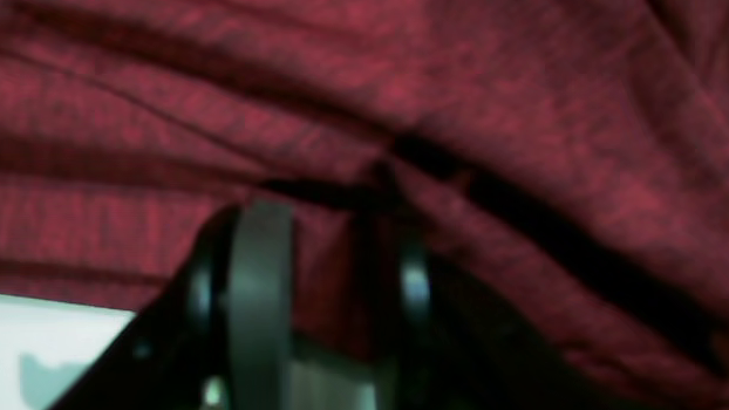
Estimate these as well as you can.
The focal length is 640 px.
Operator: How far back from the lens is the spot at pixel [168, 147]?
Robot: 11.4 cm
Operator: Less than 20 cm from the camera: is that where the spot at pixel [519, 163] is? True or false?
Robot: True
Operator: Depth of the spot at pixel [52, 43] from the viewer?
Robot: 11.3 cm
